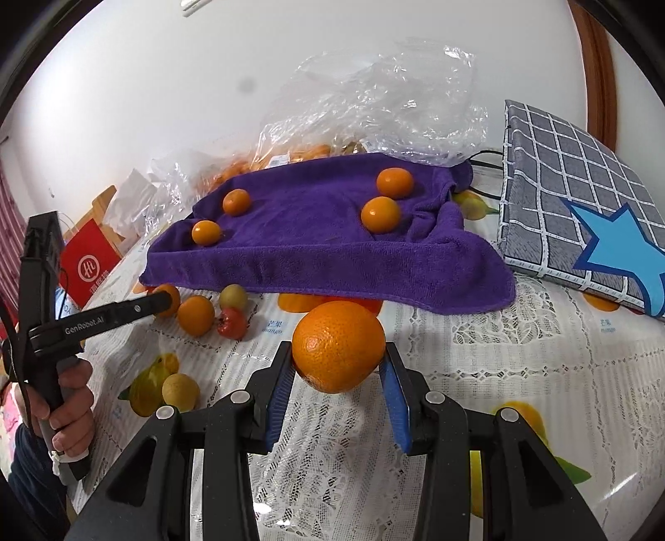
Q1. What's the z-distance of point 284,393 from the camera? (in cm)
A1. 9.0 centimeters.

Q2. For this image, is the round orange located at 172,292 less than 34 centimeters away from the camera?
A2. Yes.

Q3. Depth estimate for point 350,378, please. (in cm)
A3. 9.8 centimeters.

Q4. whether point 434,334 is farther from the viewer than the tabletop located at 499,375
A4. Yes.

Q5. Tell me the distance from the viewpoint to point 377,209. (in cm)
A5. 20.5 centimeters.

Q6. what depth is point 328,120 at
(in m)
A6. 0.386 meters.

